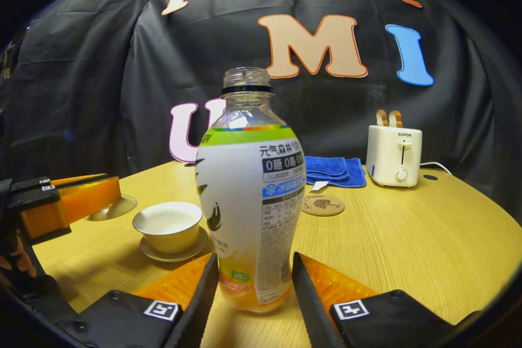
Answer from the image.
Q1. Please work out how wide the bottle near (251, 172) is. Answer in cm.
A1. 5.5 cm

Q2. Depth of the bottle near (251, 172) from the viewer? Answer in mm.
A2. 86 mm

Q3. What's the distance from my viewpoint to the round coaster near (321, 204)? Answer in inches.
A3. 14.3 in

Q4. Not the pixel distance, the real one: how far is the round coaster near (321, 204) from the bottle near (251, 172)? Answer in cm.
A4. 31.5 cm

